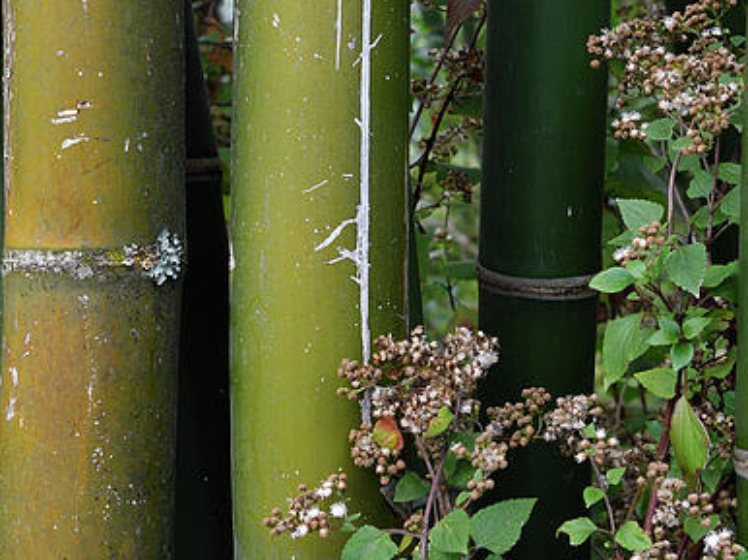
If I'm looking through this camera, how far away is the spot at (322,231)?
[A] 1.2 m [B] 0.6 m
A
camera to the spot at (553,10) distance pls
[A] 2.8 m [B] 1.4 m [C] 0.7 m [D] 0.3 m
B
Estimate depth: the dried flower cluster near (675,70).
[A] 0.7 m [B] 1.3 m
B
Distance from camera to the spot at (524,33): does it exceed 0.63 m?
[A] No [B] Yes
B
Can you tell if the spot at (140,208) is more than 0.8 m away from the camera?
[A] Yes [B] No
A
